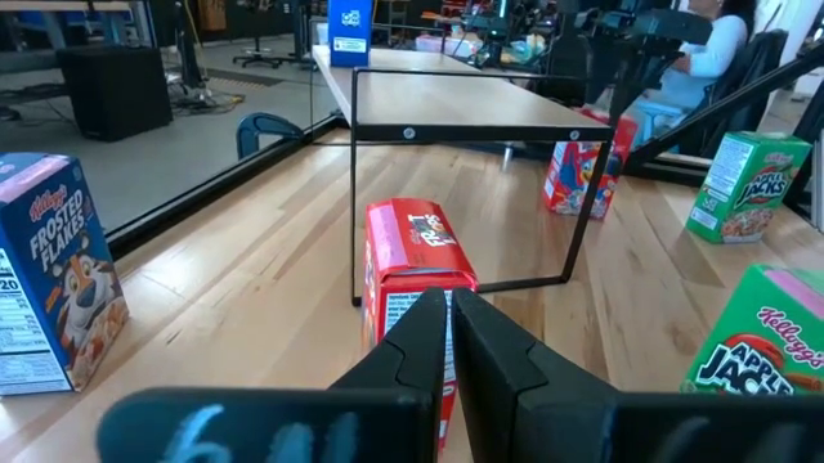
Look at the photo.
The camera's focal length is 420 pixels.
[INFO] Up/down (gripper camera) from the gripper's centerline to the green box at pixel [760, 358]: down
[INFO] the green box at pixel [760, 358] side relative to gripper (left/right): right
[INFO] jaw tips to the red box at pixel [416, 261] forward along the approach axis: 7 centimeters
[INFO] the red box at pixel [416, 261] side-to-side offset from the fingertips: 1 centimeter left
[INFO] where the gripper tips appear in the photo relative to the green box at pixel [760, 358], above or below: above
